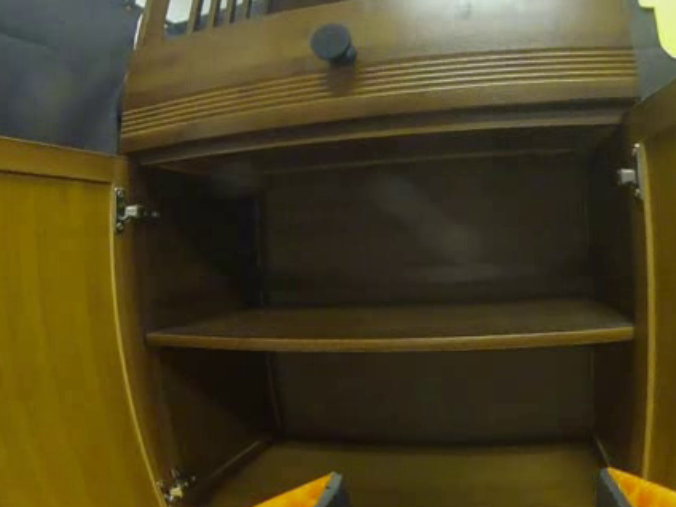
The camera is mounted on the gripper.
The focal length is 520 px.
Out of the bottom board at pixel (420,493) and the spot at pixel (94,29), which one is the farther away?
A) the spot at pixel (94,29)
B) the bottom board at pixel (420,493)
A

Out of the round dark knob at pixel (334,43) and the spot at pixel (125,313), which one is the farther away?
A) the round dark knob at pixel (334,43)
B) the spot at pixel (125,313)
B

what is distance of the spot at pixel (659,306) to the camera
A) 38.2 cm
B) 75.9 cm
A

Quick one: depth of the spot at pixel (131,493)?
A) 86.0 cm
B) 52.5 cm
B

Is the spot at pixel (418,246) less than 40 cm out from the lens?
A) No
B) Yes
A

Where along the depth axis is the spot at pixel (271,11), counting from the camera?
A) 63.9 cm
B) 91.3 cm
B

